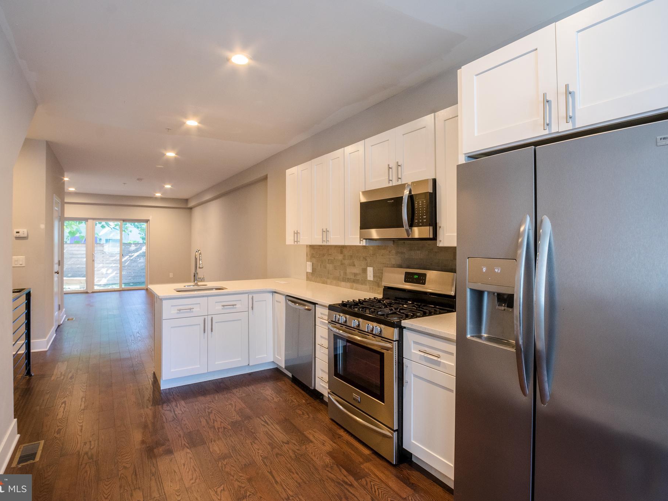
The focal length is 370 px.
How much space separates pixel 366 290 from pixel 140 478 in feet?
7.31

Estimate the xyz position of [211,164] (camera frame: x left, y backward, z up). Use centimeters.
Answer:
(201, -604, 141)

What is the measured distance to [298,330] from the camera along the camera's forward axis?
3.44 metres

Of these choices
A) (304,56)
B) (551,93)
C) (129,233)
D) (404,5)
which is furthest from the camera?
(129,233)

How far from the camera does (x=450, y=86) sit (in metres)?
2.71

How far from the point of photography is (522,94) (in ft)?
5.23

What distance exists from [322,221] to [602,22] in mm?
2540

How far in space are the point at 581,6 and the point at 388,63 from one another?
1139 mm

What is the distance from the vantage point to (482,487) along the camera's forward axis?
166 centimetres

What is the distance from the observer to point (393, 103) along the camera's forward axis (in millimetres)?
3240

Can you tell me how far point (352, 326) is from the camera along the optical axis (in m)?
2.54

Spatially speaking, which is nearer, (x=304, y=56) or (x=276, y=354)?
(x=304, y=56)

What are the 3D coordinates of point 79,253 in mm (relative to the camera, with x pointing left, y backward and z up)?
(6879, -9829, -78)

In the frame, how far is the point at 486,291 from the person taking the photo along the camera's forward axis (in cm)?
168

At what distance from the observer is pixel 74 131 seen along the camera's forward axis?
167 inches

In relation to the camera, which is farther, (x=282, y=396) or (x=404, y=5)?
(x=282, y=396)

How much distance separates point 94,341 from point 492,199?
18.1ft

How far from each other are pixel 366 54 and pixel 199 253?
2.76 m

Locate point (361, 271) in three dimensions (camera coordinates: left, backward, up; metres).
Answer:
(-0.26, -3.62, -0.20)

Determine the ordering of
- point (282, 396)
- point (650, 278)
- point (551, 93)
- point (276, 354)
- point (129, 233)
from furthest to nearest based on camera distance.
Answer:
1. point (129, 233)
2. point (276, 354)
3. point (282, 396)
4. point (551, 93)
5. point (650, 278)

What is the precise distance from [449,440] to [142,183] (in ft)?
26.3

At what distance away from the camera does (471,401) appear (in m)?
1.71

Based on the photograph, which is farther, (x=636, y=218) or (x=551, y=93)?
(x=551, y=93)
